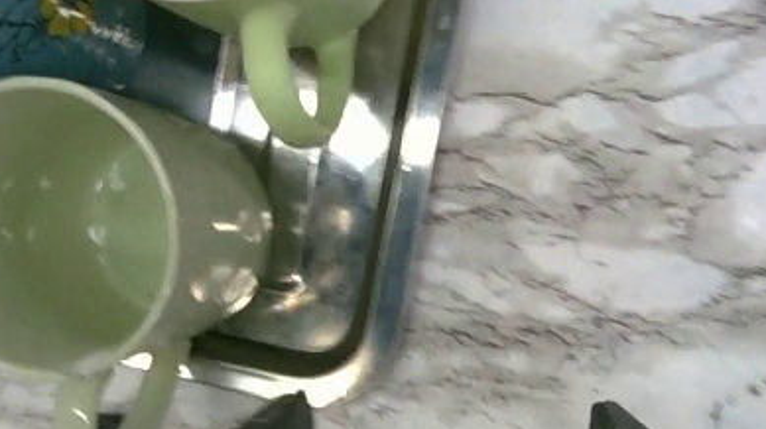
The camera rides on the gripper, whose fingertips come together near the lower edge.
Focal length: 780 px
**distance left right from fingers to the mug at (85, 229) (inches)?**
Left 5.8 inches.

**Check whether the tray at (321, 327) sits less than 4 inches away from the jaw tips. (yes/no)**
No.

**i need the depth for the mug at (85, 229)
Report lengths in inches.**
11.9 inches.

